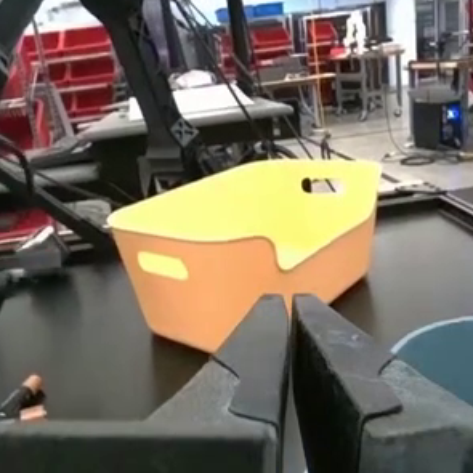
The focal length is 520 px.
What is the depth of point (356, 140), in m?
4.543
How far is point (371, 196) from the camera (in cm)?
56.1
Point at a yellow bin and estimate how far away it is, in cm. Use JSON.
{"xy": [236, 239], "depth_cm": 40.6}
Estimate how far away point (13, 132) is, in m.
2.361
